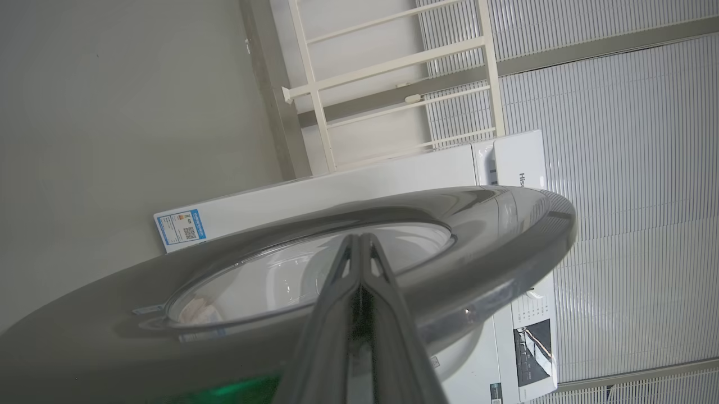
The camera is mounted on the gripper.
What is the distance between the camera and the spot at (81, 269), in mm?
469
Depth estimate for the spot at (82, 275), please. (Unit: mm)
468
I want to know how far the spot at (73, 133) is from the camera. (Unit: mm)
469
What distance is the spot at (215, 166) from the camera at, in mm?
819
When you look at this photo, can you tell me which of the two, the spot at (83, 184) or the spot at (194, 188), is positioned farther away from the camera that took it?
spot at (194, 188)
